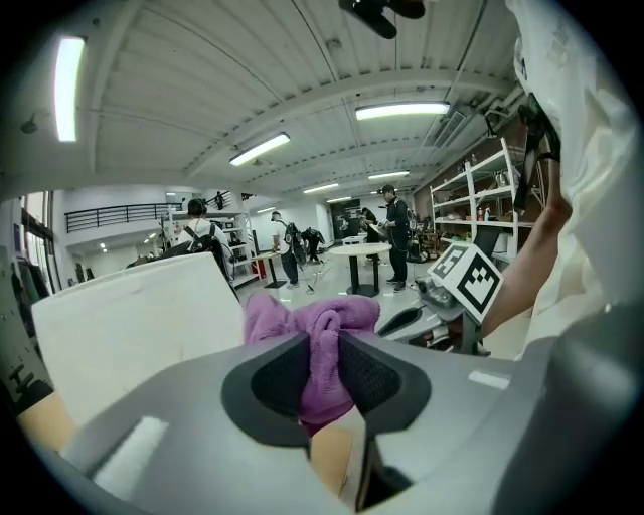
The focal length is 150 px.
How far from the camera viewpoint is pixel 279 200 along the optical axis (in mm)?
4927

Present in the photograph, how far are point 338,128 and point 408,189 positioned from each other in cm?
373.1

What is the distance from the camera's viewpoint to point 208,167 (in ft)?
8.543

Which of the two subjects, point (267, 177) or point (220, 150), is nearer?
point (220, 150)

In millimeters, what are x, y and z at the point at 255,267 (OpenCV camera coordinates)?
(-1810, 268, 3974)

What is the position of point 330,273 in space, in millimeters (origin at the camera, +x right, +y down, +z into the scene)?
(239, 396, 3774)

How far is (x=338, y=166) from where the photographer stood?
4023 millimetres

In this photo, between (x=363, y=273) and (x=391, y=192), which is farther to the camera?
(x=363, y=273)

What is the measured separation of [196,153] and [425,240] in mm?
6012

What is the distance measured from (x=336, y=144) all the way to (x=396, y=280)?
3028 mm

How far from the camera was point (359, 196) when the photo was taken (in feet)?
16.029

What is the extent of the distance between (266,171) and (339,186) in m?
2.447

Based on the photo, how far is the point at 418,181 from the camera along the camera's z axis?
4478 millimetres

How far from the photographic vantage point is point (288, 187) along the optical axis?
4830 mm

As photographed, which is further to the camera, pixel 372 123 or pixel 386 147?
pixel 386 147

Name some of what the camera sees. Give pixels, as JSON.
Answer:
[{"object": "cloth", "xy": [312, 338]}, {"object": "white open-topped shade", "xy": [140, 327]}]

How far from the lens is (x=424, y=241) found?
13.527ft

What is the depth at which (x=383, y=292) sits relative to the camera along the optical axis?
2362 millimetres
